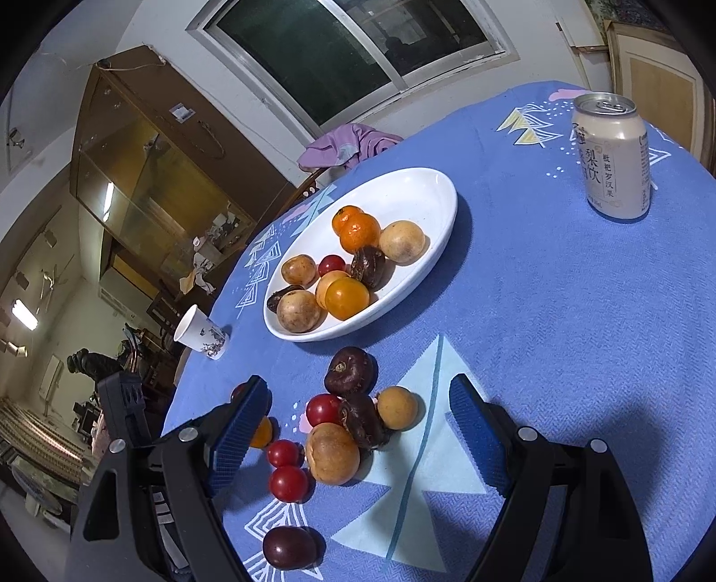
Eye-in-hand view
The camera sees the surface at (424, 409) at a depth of 170 mm.
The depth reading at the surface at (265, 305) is 324 mm.
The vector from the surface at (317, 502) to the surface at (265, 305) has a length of 231 mm.
